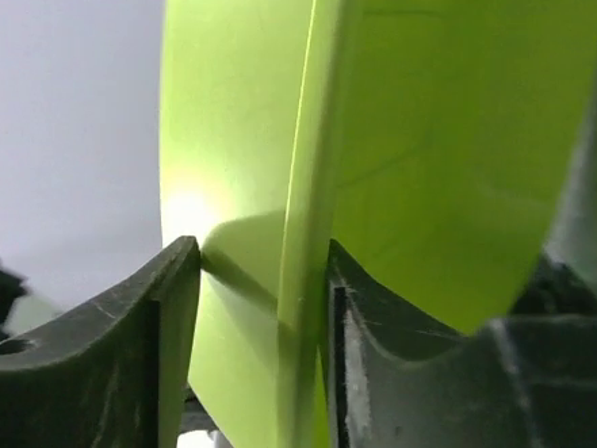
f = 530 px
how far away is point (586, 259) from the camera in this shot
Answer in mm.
392 millimeters
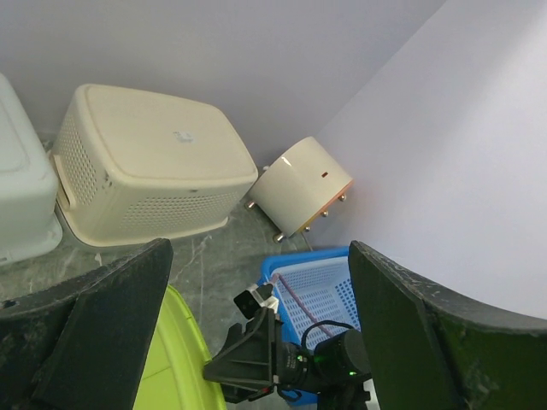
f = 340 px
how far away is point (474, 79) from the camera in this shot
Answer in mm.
775 millimeters
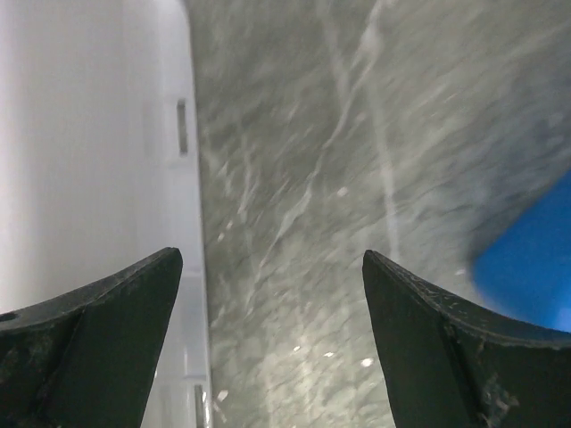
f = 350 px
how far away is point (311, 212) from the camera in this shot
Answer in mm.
254 millimeters
